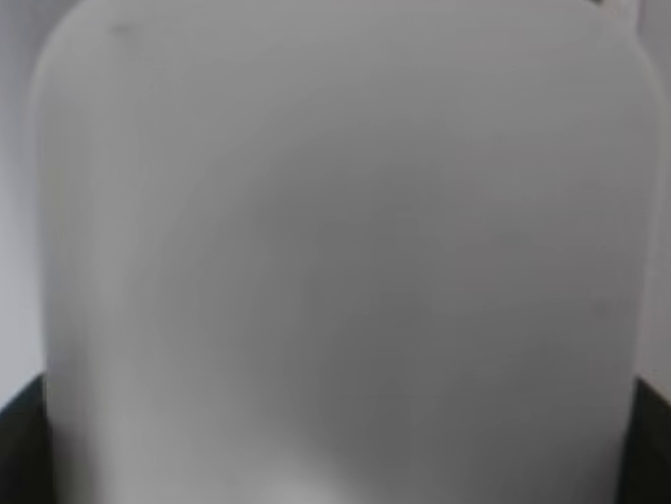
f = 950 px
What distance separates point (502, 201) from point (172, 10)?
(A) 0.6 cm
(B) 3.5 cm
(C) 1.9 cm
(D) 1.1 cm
(B)
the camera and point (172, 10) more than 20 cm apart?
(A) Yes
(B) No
(B)
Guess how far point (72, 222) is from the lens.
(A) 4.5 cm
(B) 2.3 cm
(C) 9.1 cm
(C)
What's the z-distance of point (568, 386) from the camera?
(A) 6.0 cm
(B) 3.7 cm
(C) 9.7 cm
(C)
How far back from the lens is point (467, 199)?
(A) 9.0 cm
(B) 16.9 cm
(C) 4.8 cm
(A)
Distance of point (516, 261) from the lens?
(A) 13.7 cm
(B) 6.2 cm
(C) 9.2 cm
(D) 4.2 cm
(C)
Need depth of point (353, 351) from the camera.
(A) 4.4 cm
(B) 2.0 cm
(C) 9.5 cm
(C)
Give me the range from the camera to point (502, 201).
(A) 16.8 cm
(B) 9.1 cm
(B)
